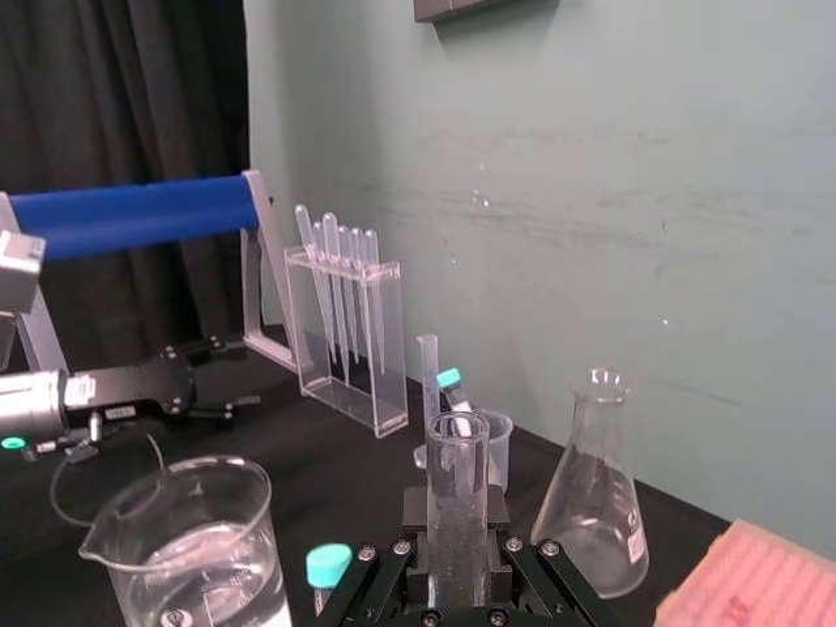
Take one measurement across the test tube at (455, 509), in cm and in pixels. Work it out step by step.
Physical span ≈ 1.7 cm
Opposite edges: (427, 509), (486, 509)
Span in the image = 486 - 427 = 59 px
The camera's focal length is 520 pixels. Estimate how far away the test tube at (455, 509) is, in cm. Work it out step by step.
Depth = focal length × physical span / span in the image = 520 × 1.7 / 59 = 15.0 cm
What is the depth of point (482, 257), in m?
0.934
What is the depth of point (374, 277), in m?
0.526
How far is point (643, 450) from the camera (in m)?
0.789
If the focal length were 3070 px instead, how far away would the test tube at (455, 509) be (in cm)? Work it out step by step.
Depth = focal length × physical span / span in the image = 3070 × 1.7 / 59 = 88.5 cm
